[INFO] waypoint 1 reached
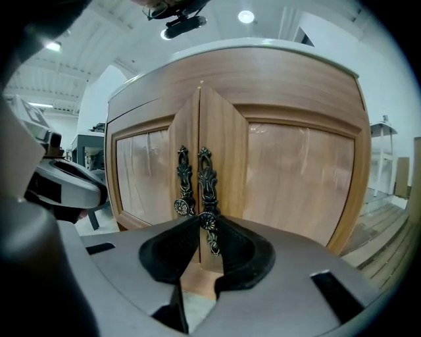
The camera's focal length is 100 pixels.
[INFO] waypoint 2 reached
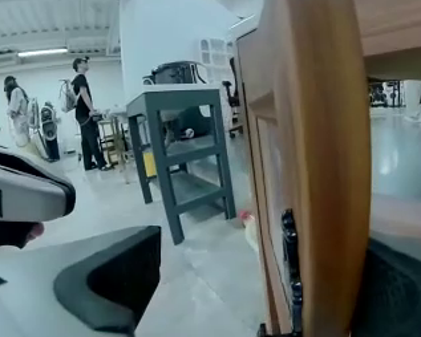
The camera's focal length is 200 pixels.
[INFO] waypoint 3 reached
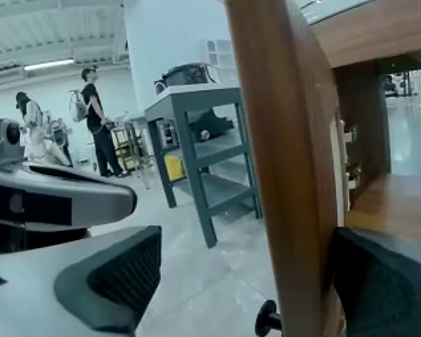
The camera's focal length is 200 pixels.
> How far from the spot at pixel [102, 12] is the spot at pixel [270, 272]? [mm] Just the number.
4078
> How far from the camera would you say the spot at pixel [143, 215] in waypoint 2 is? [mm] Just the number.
1411
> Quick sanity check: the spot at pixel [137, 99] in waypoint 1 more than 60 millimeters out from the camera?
yes
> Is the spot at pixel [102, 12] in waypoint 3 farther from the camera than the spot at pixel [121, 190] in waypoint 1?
yes
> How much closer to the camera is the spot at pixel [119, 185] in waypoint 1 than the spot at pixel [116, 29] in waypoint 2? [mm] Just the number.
3135
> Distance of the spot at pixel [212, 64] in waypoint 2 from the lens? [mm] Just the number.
3686
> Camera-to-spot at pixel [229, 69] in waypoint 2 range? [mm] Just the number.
3916
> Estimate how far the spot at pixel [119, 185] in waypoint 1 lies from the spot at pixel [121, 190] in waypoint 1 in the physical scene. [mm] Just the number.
13
